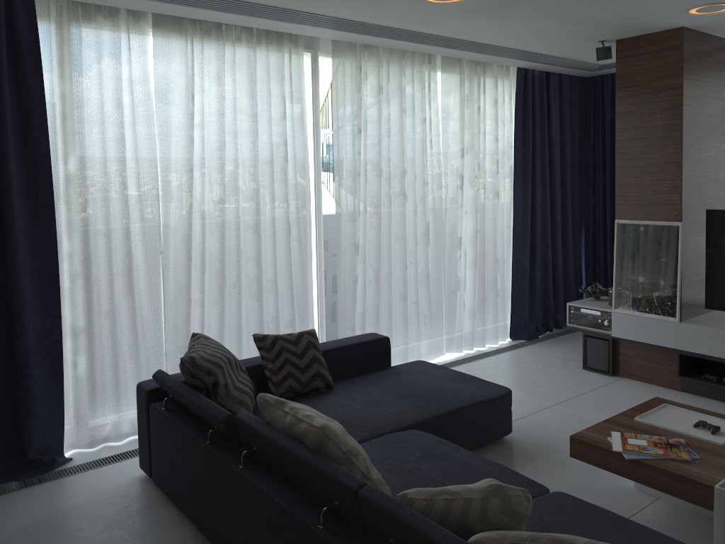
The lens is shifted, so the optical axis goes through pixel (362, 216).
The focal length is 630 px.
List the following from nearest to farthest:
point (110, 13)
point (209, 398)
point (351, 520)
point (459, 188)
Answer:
point (351, 520), point (209, 398), point (110, 13), point (459, 188)

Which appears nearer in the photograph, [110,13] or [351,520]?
[351,520]

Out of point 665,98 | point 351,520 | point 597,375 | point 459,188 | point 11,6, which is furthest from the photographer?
point 459,188

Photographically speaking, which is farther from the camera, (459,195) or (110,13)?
(459,195)

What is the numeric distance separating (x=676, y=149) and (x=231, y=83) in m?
3.09

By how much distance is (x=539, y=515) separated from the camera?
228cm

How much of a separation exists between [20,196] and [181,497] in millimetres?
1771

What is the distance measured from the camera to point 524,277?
5.94 metres

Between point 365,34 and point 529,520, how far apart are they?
125 inches

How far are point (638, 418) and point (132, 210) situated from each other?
3.02 metres

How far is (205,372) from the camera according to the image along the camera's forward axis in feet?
9.54

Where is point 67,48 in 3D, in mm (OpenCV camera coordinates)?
(-1648, -936, 3494)

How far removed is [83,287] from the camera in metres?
3.57

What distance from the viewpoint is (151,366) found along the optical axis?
12.7ft

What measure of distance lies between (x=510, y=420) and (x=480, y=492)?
196 cm

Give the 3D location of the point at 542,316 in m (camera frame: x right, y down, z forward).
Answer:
(1.79, 1.00, 6.22)

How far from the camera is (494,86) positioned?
5593 millimetres

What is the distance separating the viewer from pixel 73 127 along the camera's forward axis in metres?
3.52

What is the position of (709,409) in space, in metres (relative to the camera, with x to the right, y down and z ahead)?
(2.28, 1.26, 4.10)

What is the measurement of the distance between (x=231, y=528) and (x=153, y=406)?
89 cm

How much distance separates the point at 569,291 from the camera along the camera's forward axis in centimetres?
640

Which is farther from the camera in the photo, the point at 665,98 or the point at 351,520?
the point at 665,98

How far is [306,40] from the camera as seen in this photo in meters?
4.55
